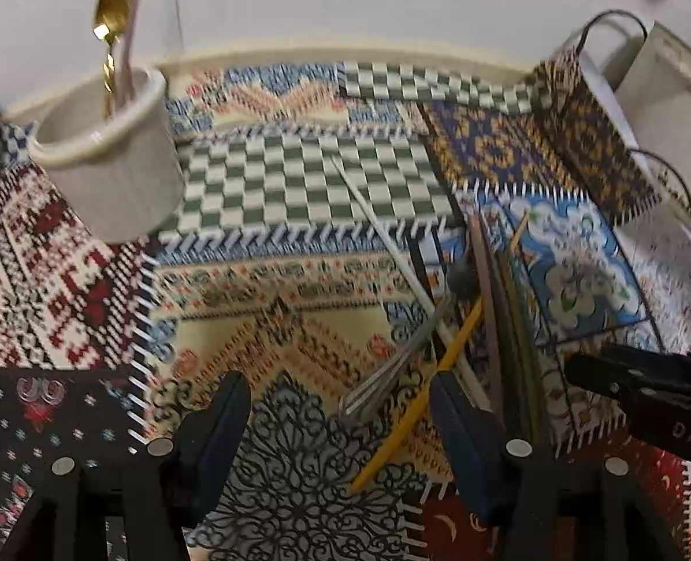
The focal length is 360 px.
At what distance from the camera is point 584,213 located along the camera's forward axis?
0.920 feet

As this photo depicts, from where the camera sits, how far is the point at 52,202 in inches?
8.69

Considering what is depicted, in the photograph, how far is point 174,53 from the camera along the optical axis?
10.45 inches

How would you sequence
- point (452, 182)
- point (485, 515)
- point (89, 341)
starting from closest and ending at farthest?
point (485, 515), point (89, 341), point (452, 182)

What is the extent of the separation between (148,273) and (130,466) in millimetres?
168

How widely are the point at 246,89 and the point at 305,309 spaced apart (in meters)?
0.225

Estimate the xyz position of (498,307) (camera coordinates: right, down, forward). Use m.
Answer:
(0.095, 0.017, 0.206)

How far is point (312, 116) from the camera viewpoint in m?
0.290

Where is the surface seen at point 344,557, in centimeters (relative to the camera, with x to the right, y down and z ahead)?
(0.0, 13.8, 13.8)

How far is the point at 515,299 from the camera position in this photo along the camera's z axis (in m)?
0.207

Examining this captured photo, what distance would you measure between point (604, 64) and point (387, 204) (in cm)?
42.6

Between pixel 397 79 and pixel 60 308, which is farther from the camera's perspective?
pixel 397 79

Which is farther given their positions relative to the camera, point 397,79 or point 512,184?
point 397,79

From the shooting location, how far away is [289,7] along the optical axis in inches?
10.10

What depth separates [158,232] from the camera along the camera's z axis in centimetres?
21.7

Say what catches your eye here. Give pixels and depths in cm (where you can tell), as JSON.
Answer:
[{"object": "gold spoon", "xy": [109, 26], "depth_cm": 14.6}, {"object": "white stick", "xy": [398, 258], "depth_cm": 22.2}, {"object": "patterned cloth", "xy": [282, 494], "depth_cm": 15.2}, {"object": "yellow stick", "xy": [421, 396]}]

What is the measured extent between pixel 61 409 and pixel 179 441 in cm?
15.6

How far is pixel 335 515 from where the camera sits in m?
0.149
